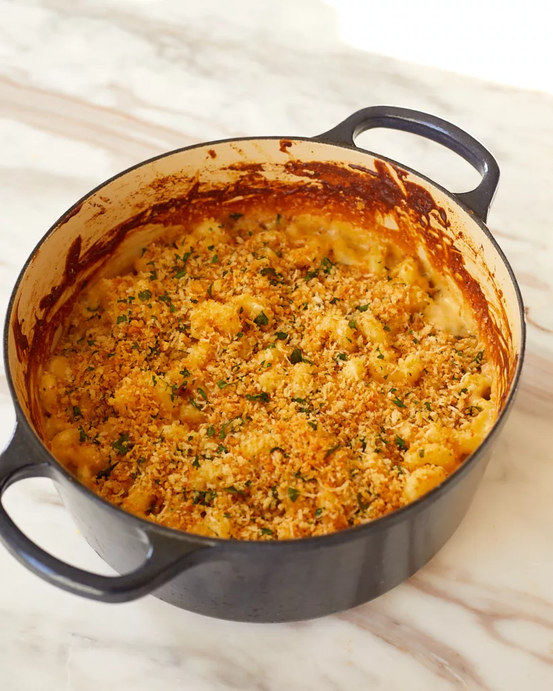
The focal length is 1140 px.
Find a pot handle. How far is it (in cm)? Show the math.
Pixel: (432, 133)
Opposite edges: (354, 113), (498, 177)
Apparent size = sqrt((498 - 354)^2 + (177 - 113)^2) = 158 px
True size: about 7.9 cm
Depth = focal length * true size / apparent size = 1140 * 7.9 / 158 = 57.0 cm
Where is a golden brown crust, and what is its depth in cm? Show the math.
Pixel: (264, 382)
Opposite edges: (39, 385), (492, 382)
Apparent size = sqrt((492 - 39)^2 + (385 - 382)^2) = 453 px
True size: about 22.3 cm
Depth = focal length * true size / apparent size = 1140 * 22.3 / 453 = 56.1 cm
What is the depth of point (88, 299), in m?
0.610
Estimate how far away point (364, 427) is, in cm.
54.6
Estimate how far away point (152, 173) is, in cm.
59.4
